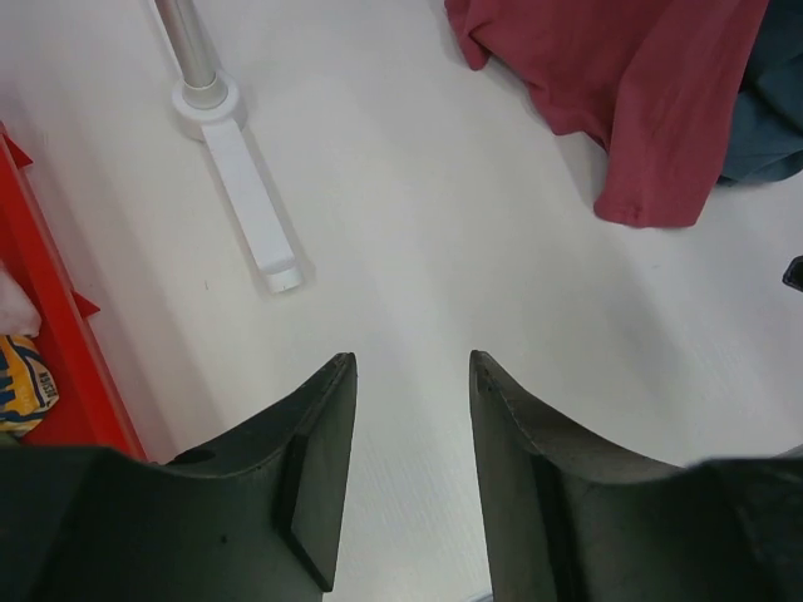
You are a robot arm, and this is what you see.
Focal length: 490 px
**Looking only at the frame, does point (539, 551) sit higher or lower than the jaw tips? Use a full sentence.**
In the frame, point (539, 551) appears lower than the jaw tips.

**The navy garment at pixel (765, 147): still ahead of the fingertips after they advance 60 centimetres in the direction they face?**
No.

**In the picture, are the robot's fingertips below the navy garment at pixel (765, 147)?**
Yes.

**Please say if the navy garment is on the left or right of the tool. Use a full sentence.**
To line up with the navy garment, the gripper must shift right.

